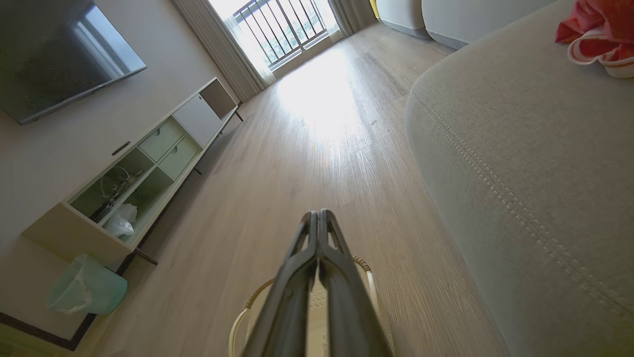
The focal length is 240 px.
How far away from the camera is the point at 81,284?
1031mm

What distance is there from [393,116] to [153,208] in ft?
4.45

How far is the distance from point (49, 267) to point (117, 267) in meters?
0.29

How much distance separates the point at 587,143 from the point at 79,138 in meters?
2.08

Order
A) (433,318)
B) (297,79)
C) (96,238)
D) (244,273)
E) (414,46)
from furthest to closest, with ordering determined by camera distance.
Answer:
(297,79) > (414,46) > (96,238) > (244,273) > (433,318)

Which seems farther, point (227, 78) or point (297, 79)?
point (227, 78)

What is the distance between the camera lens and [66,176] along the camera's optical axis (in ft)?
4.28

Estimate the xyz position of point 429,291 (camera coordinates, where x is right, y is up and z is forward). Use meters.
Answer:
(0.230, -0.232, 0.501)

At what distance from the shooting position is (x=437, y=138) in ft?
1.12

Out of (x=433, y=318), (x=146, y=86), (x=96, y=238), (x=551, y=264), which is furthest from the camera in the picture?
(x=146, y=86)

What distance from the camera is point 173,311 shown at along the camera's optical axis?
900 mm

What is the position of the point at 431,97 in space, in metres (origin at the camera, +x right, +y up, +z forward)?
(0.180, 0.126, 0.384)

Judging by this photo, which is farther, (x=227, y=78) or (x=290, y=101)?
(x=227, y=78)

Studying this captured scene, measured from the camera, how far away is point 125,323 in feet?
3.32

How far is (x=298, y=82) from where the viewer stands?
8.552 feet

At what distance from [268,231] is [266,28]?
306.5 cm

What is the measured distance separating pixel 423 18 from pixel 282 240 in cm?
140.2

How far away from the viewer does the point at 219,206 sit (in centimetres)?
136.3

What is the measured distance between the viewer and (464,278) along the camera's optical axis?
48.5cm

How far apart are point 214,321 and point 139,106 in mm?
1871

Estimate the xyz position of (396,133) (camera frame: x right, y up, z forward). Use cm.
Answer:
(31.7, 17.7, 98.3)

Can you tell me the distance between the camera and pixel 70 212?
3.119 ft

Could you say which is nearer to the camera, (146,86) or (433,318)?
(433,318)
